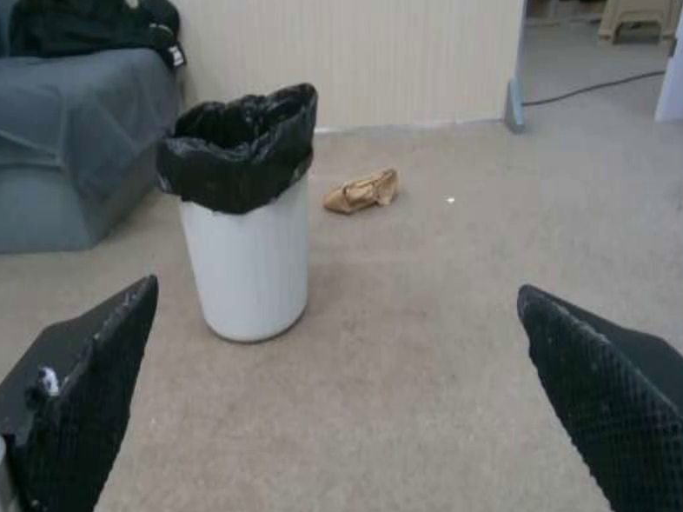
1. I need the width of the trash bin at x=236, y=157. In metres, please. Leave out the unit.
0.200
